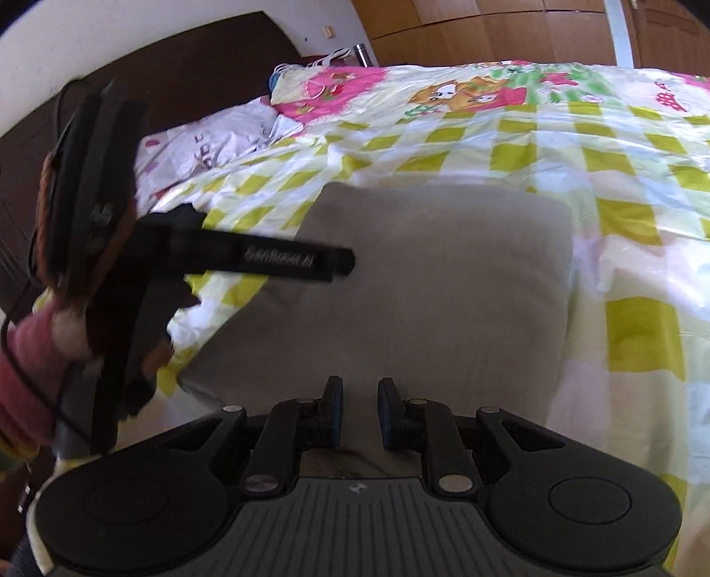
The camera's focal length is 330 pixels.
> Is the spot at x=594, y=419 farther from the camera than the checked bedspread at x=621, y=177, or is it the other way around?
The checked bedspread at x=621, y=177.
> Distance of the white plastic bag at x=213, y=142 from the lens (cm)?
About 71.9 cm.
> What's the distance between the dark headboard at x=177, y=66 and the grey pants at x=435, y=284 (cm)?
About 127.5 cm.
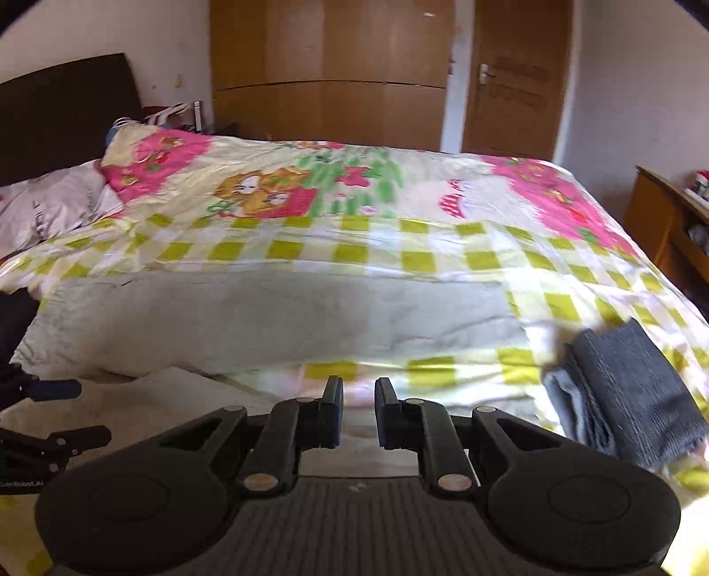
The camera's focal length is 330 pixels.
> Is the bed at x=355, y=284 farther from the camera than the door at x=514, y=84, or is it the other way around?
The door.
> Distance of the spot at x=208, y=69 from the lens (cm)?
About 178.1 cm.
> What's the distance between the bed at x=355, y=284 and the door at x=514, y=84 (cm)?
About 280.6 cm.
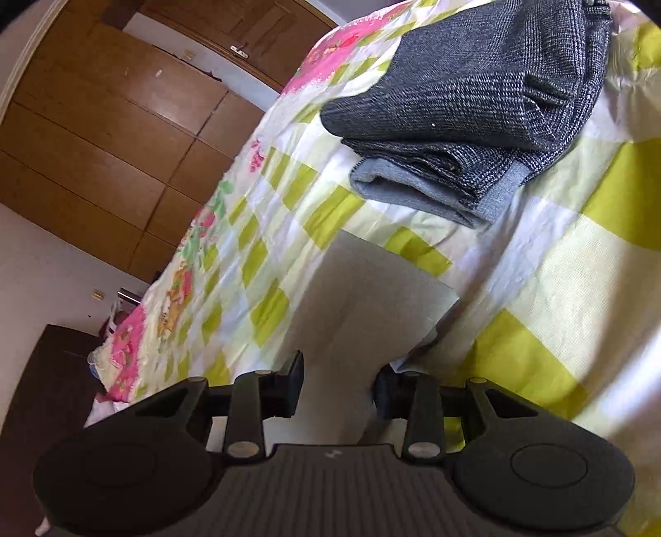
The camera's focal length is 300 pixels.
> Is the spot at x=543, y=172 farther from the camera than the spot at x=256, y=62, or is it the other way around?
The spot at x=256, y=62.
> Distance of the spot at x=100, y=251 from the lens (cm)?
About 202.7 cm.
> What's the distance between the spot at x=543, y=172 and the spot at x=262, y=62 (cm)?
About 289.2 cm.
